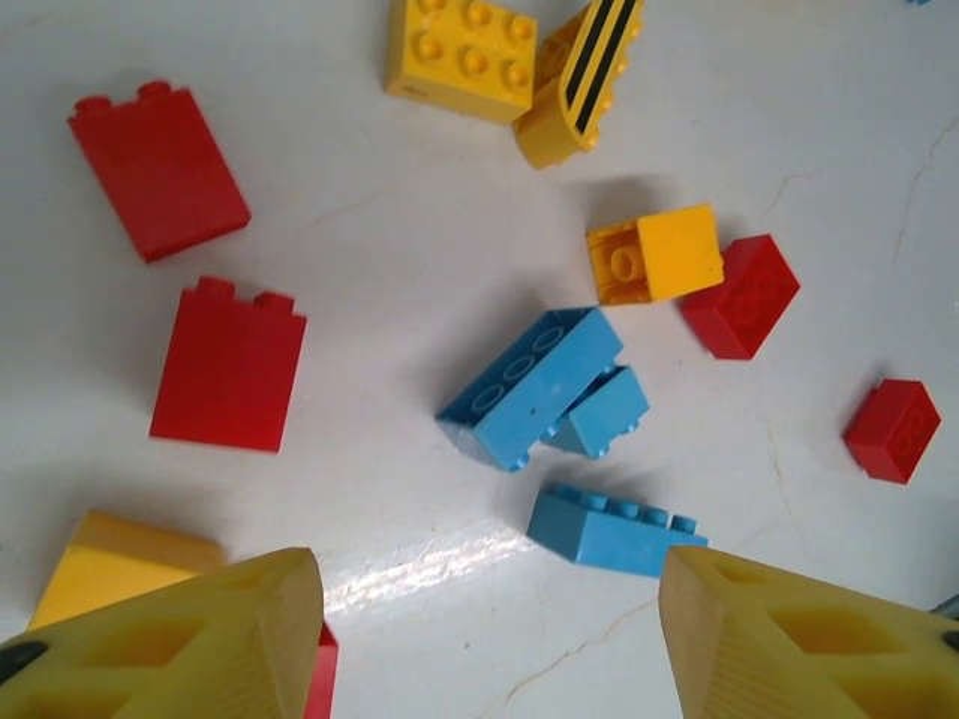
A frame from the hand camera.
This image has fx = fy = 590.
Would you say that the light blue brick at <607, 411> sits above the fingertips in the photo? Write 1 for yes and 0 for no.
1
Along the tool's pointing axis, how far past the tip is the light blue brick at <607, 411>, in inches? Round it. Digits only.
4
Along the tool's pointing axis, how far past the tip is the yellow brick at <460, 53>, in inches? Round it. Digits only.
6
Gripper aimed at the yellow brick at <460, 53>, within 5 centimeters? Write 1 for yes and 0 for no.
0
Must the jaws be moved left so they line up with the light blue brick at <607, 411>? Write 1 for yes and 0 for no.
0
